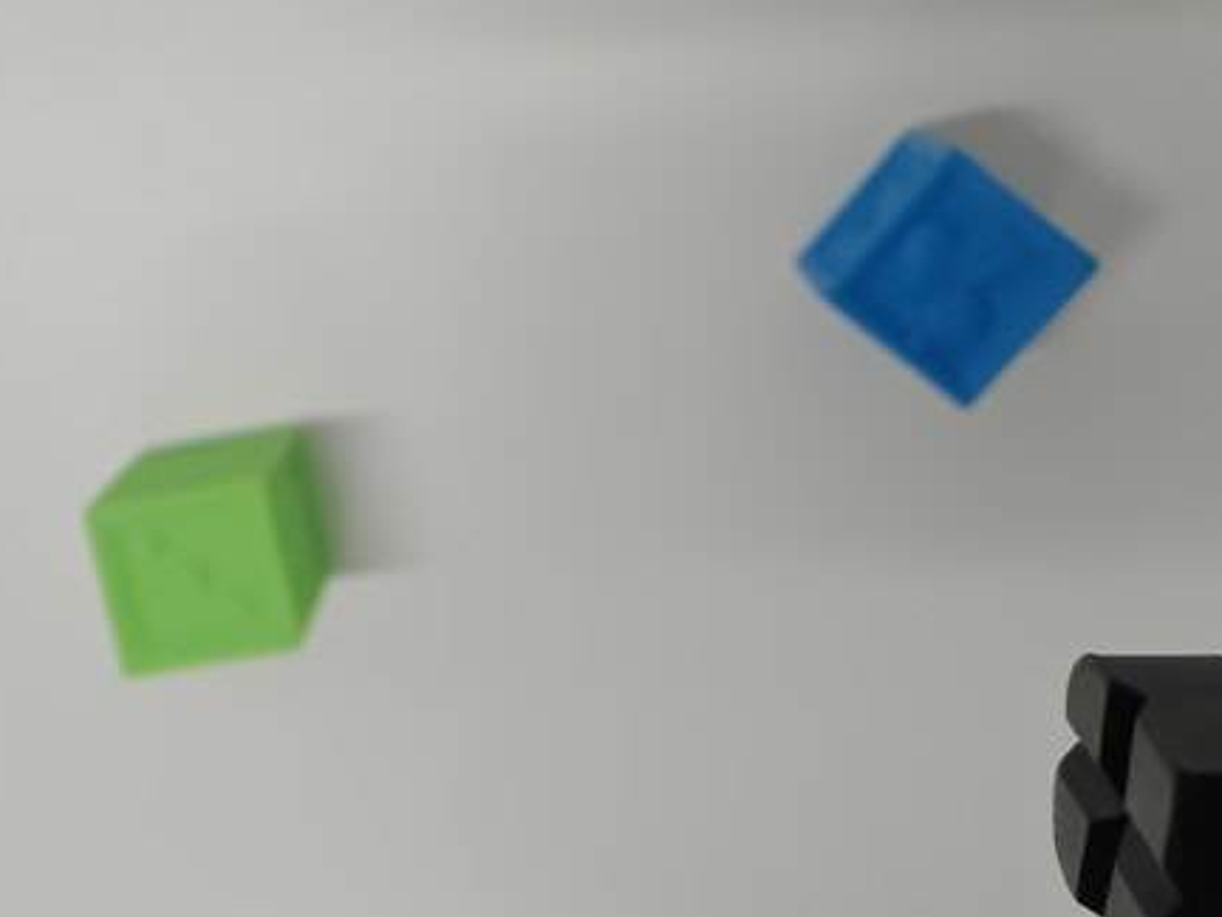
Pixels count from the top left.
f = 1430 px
Suppose the camera were aimed squarely at the green cube located at (207, 553). Which way, right or left, should it pan to center the blue cube located at (949, 264)? Answer: right
If you convert top-origin pixel y to y-up coordinates using y' = height - y, which has the smaller y', the green cube located at (207, 553) or the blue cube located at (949, 264)? Answer: the green cube
Would moving the gripper leftward in the image take it from the green cube located at (207, 553) toward the blue cube located at (949, 264)? Answer: no
